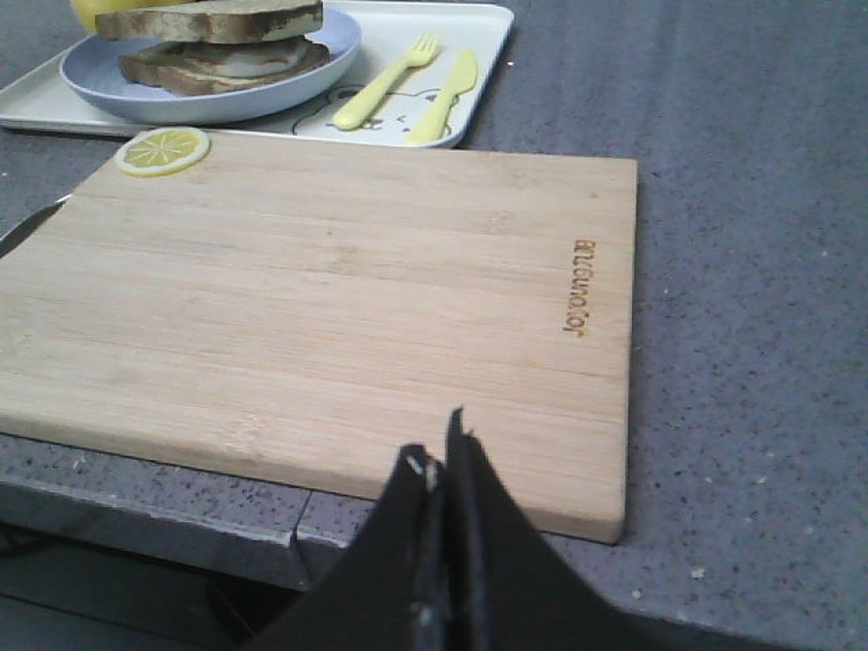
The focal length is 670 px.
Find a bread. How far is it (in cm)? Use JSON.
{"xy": [212, 21], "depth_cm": 44.7}
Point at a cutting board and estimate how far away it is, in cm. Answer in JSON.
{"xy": [281, 311], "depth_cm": 31.3}
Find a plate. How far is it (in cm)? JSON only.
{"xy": [88, 67], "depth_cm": 52.7}
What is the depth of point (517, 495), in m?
0.24
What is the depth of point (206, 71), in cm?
47.9
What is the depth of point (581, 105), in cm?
48.9
